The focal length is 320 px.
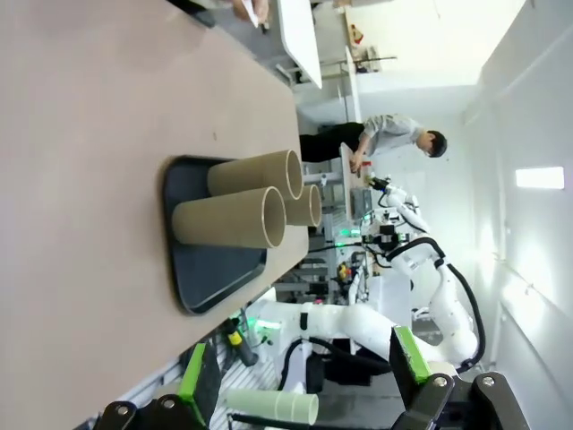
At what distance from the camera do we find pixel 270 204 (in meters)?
0.484

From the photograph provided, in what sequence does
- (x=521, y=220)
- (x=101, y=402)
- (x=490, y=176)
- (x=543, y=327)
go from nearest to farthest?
(x=101, y=402) → (x=543, y=327) → (x=521, y=220) → (x=490, y=176)

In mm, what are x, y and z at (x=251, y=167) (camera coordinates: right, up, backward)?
(-71, 111, -533)

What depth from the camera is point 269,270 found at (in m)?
0.826

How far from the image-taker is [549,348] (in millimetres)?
2300

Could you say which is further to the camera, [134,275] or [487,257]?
[487,257]

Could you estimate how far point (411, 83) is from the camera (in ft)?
11.265

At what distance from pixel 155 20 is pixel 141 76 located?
116mm

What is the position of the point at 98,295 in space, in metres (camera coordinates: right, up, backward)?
(-0.236, -0.074, -0.340)

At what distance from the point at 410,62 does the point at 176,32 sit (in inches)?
155.68

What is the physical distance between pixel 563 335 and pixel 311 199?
3.006 metres

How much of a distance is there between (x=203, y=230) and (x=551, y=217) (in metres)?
3.264

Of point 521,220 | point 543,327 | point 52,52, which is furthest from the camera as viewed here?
point 521,220

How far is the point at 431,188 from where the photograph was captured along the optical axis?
4.588 m

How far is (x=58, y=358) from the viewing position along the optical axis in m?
0.271

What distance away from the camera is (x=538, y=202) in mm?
2630

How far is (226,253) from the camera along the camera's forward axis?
2.074 ft

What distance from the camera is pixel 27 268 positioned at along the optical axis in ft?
0.808

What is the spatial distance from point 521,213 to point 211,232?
12.151 feet

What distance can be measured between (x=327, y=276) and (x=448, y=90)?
2815 mm

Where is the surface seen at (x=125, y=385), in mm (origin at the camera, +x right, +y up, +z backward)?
(-226, -205, -363)

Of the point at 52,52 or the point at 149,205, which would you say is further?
the point at 149,205

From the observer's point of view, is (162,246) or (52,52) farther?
(162,246)
